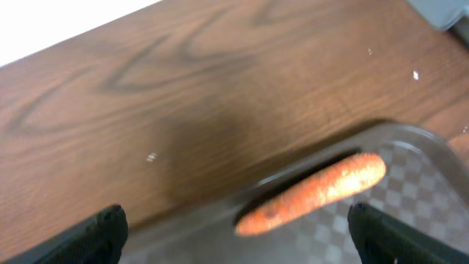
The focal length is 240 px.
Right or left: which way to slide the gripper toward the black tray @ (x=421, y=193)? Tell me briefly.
Right for the black tray.
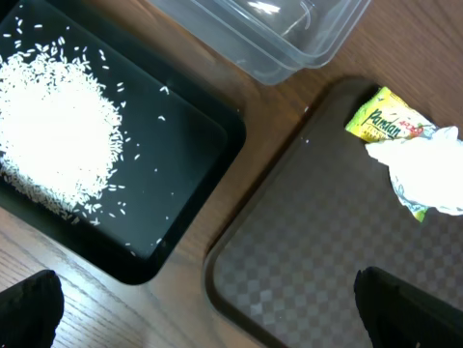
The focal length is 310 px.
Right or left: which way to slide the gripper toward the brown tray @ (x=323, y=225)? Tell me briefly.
Right for the brown tray @ (x=323, y=225).
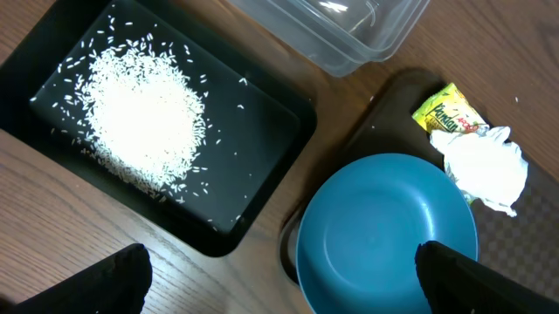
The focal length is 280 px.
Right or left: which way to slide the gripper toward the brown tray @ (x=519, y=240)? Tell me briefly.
Right for the brown tray @ (x=519, y=240).
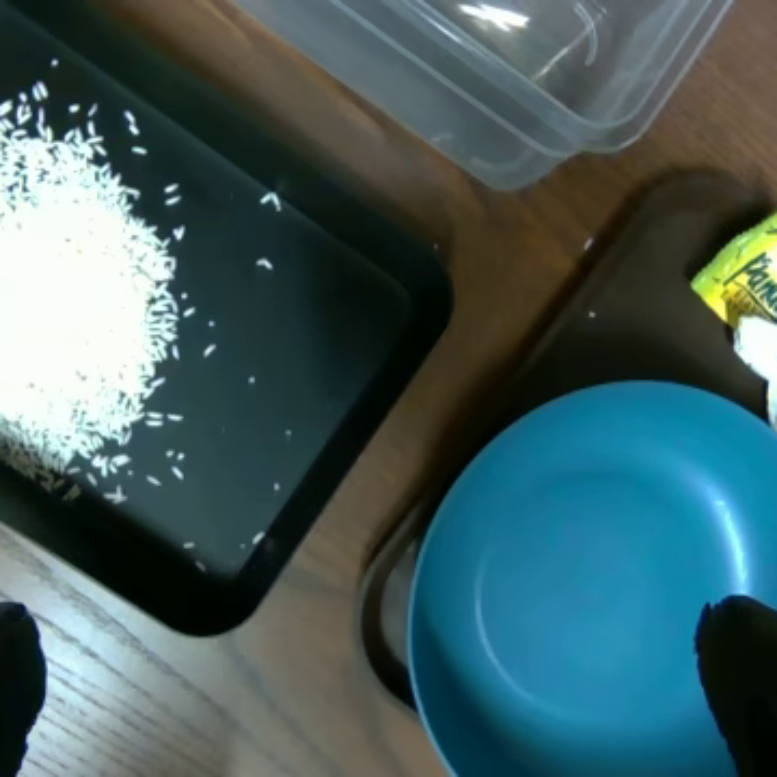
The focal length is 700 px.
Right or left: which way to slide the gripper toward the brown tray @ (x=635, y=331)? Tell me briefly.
Right for the brown tray @ (x=635, y=331).
